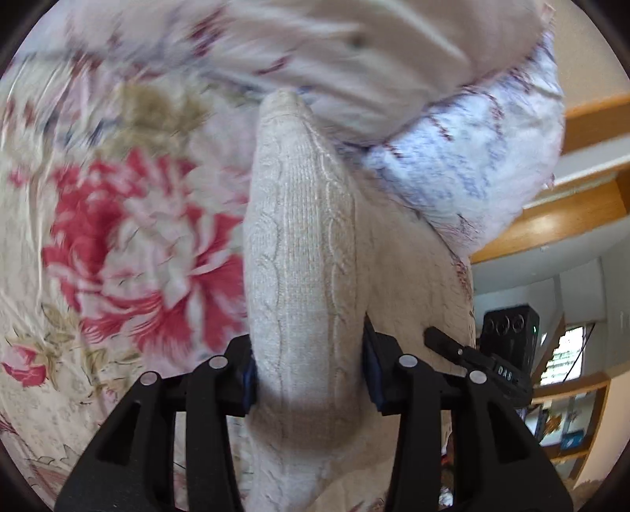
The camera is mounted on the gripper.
the floral bedspread at 117,244 distance from viewpoint (metres): 0.094
distance camera to the surface at 131,210 (metres): 0.102
line length the floral bedspread at 117,244 to the surface at 238,344 (metres): 0.082
nearer of the surface at 381,139 and the surface at 425,102: surface at 425,102
distance camera to the surface at 484,412 (metres): 0.048
distance from camera to the surface at 163,420 (metres): 0.054
